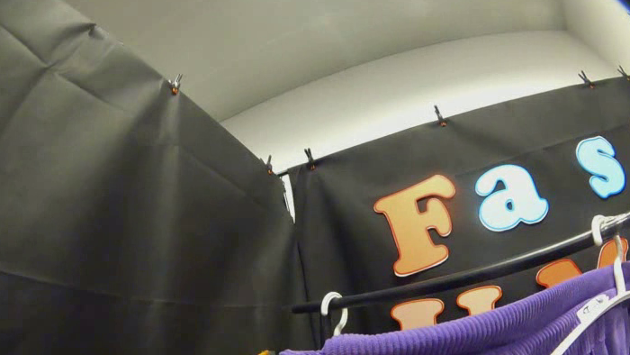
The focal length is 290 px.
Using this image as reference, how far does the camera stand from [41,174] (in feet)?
0.84

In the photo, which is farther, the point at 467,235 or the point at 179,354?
the point at 467,235

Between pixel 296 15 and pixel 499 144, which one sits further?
pixel 296 15

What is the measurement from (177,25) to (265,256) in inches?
63.44

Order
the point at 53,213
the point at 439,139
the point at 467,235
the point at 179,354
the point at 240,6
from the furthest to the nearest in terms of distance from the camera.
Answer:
the point at 240,6 → the point at 439,139 → the point at 467,235 → the point at 179,354 → the point at 53,213

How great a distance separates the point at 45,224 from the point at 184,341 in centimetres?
30.8

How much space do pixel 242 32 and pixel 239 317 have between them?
179.4 centimetres

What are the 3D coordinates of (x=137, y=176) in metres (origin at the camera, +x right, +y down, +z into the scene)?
(-0.316, -0.012, 0.446)

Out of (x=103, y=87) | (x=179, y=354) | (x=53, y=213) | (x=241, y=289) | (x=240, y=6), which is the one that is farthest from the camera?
(x=240, y=6)

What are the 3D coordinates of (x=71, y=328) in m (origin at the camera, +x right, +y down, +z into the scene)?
(-0.288, 0.195, 0.203)

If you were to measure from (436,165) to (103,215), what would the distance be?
3.140ft

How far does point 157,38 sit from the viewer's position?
141.2 centimetres

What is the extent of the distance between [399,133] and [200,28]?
1.38 m

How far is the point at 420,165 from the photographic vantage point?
3.188ft

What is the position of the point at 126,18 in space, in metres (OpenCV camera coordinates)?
(-1.033, -1.131, 1.173)

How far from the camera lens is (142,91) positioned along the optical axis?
1.790 feet

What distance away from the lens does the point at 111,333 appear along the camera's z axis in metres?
0.25

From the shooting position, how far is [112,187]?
0.38m

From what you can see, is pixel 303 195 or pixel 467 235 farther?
pixel 303 195

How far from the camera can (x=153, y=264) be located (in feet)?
1.30

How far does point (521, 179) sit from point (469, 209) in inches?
8.72

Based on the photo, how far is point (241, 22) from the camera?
152.8 centimetres

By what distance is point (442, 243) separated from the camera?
2.547 ft
